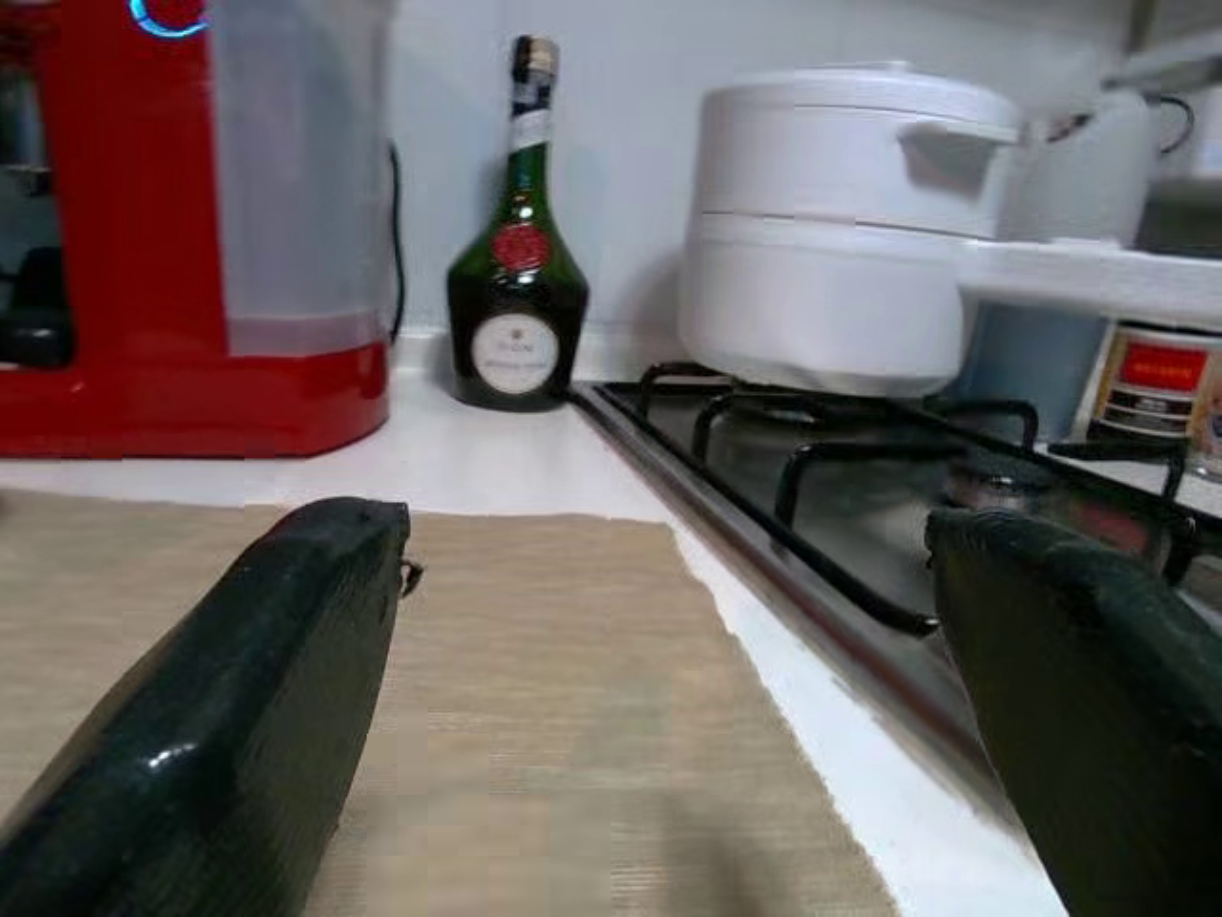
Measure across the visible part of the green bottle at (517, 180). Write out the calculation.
Actual size ≈ 24.3 cm
Edges: (517, 42), (517, 409)
Apparent size = 409 - 42 = 367 px
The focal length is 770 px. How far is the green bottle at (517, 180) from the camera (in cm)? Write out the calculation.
Depth = focal length · actual size / apparent size = 770 · 24.3 / 367 = 51.0 cm
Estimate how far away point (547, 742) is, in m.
0.191
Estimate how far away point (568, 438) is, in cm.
49.2
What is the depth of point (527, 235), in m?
0.521
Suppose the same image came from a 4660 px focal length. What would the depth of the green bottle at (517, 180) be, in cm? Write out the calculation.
Depth = focal length · actual size / apparent size = 4660 · 24.3 / 367 = 308.6 cm
